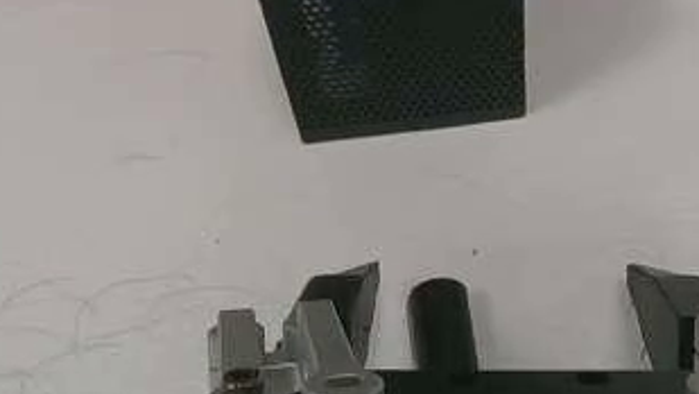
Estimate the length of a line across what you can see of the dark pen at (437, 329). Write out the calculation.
Real size ≈ 1.5 cm
Edge pixels: (410, 333), (471, 325)
Apparent size = √((471 − 410)² + (333 − 325)²) = 62 px
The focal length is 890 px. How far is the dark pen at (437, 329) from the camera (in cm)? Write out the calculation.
Distance = focal length × real size ÷ apparent size = 890 × 1.5 ÷ 62 = 21.5 cm
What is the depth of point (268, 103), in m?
0.293
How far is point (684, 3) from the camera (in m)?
0.311
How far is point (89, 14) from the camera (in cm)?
33.1
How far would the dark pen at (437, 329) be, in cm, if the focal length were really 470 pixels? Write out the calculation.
Distance = focal length × real size ÷ apparent size = 470 × 1.5 ÷ 62 = 11.4 cm
